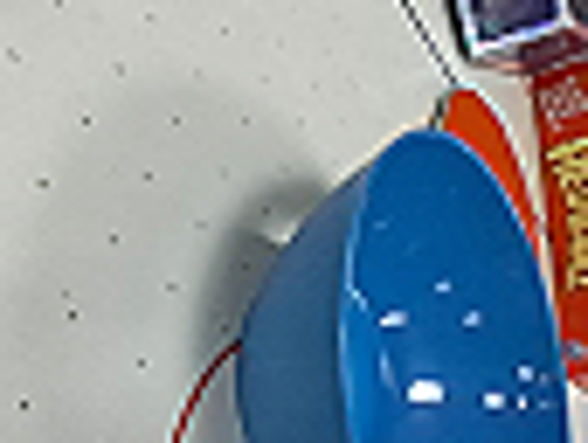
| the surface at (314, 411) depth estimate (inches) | 5.9 |
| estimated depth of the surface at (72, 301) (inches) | 6.7 |
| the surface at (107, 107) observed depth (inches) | 7.6 |
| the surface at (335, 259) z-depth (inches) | 6.1 |
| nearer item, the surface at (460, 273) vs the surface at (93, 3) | surface at (93, 3) |
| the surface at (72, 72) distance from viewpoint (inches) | 7.3 |
